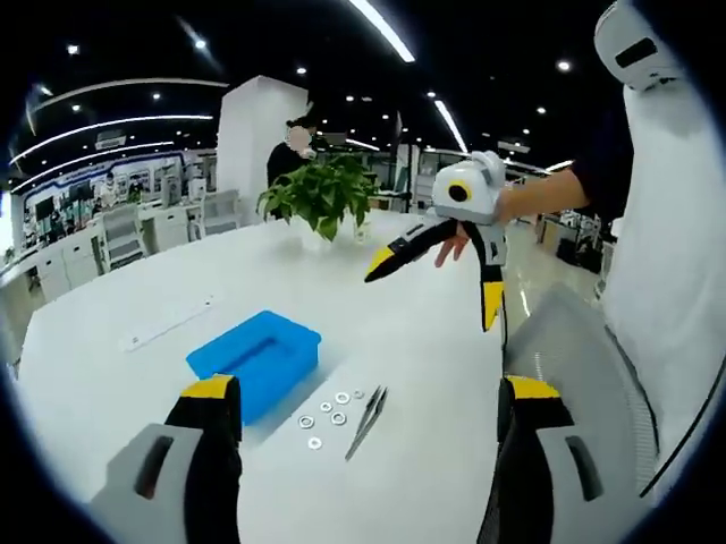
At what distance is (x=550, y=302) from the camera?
333 mm

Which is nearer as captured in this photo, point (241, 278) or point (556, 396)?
point (556, 396)

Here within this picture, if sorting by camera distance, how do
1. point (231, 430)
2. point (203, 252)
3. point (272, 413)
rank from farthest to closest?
point (203, 252) > point (272, 413) > point (231, 430)

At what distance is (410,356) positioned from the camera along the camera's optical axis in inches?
14.47

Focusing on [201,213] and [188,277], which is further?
[201,213]

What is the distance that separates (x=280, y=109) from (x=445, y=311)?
141.98 inches

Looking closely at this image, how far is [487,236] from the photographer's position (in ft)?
0.844

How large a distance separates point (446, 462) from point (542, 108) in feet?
15.730

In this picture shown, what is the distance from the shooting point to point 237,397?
3.29 inches

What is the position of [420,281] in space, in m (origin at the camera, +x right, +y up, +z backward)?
(0.143, -0.024, -0.648)

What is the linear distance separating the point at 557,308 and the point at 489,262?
8.10 inches

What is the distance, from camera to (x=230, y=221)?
7.610ft

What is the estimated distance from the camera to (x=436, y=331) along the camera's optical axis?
0.435m

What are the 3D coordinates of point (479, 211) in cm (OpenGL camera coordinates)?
(11.9, 6.6, -23.2)

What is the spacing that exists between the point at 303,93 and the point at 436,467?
4288mm

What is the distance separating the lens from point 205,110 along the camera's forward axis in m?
3.058

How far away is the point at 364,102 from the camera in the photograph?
372.4 cm
